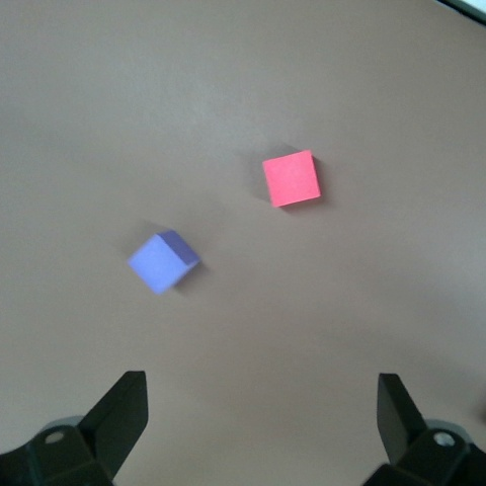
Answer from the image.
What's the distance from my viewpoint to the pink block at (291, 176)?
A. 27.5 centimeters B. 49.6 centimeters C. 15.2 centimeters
B
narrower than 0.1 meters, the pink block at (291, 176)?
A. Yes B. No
A
